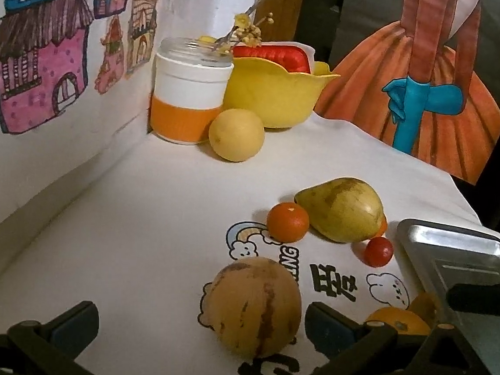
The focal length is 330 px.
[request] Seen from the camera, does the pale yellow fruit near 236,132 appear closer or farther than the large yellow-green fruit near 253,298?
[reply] farther
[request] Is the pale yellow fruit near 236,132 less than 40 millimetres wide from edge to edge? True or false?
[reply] false
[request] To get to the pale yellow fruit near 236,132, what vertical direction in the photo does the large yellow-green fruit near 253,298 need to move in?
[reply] up
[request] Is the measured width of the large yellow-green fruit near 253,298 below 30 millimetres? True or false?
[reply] false
